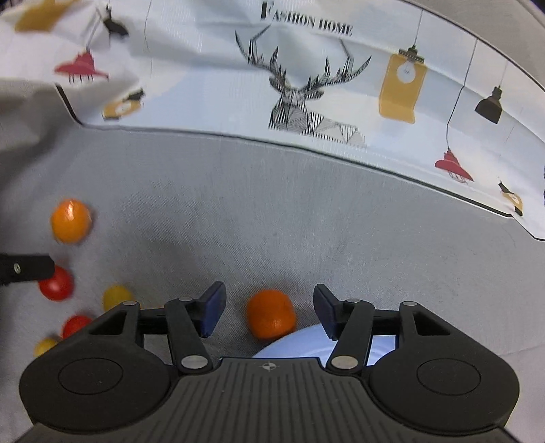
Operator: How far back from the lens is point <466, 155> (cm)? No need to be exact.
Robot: about 32 cm
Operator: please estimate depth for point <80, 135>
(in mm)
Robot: about 252 mm
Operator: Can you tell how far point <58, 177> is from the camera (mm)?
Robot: about 216 mm
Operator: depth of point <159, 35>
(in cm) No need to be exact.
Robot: about 26 cm
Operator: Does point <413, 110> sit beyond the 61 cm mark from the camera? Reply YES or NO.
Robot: NO
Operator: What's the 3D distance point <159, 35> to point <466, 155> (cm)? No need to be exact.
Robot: about 52 cm
